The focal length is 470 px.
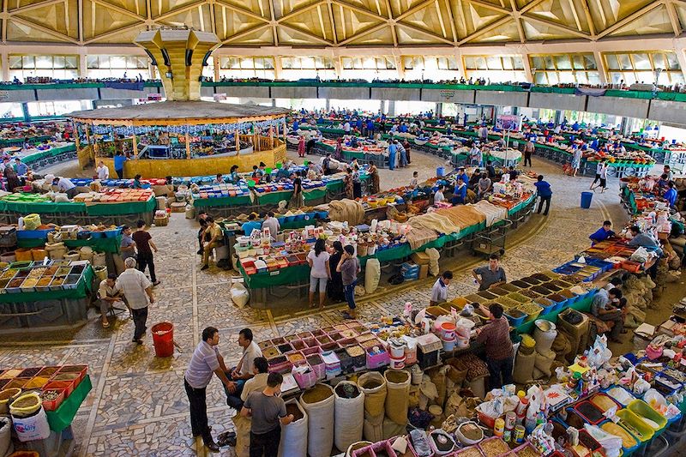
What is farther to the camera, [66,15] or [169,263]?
[66,15]

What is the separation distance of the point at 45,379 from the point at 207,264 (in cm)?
599

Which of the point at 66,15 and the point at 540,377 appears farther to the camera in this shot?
the point at 66,15

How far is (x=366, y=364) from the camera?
21.3ft

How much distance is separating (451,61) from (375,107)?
32.8 ft

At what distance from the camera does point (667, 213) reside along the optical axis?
12922 millimetres

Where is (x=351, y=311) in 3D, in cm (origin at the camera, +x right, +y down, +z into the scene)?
(17, 175, 986)

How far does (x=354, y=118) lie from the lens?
131 feet

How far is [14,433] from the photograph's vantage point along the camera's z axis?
5359mm

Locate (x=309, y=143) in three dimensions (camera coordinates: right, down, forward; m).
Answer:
(-2.10, -5.27, 29.09)

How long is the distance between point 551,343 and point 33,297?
930 cm

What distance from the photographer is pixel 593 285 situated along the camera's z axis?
908cm

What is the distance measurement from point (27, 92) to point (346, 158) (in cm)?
2697

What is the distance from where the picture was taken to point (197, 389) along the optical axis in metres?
5.80

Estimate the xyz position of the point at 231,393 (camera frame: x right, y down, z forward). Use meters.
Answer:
(-1.42, 2.08, 5.93)

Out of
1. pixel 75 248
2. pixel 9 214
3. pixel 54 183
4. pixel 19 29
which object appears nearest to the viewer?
pixel 75 248

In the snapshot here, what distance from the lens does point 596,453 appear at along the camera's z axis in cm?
520

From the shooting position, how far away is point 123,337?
28.5 feet

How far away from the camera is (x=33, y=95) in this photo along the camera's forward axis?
3641cm

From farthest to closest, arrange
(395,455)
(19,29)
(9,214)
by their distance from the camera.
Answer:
(19,29) → (9,214) → (395,455)

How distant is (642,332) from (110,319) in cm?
1037

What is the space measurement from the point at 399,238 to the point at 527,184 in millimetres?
7758

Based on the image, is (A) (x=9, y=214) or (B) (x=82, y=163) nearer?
(A) (x=9, y=214)
